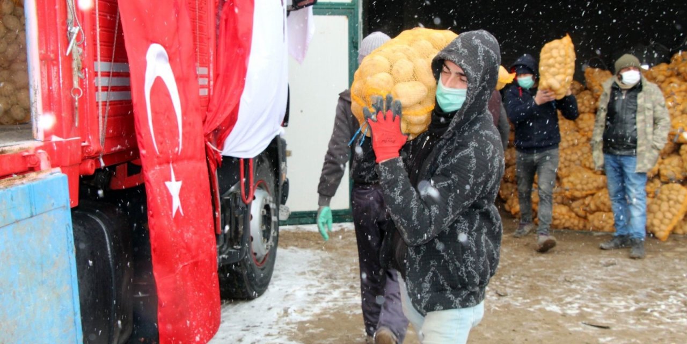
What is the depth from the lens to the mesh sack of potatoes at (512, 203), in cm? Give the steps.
Edge pixels: (511, 193), (515, 216)
Real size across the view ≈ 29.6 cm
Apparent size = √((515 − 511)² + (216 − 193)²) = 23 px
Focal length ≈ 650 px
Distance from the camera = focal length × real size ÷ apparent size = 650 × 29.6 ÷ 23 = 836.5 cm
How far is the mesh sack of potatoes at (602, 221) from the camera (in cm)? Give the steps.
Edge pixels: (587, 222), (614, 222)
Real size across the view ≈ 32.1 cm
Apparent size = 614 − 587 = 27 px
Distance from the camera = focal length × real size ÷ apparent size = 650 × 32.1 ÷ 27 = 772.8 cm
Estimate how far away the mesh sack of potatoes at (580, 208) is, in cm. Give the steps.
Edge pixels: (585, 196), (585, 217)
Real size across the view ≈ 25.5 cm
Apparent size = 217 − 196 = 21 px
Distance from the camera = focal length × real size ÷ apparent size = 650 × 25.5 ÷ 21 = 789.3 cm
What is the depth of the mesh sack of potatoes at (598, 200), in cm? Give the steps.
Edge pixels: (605, 188), (605, 211)
Real size across the view ≈ 27.6 cm
Apparent size = 211 − 188 = 23 px
Distance from the camera = focal length × real size ÷ apparent size = 650 × 27.6 ÷ 23 = 780.0 cm
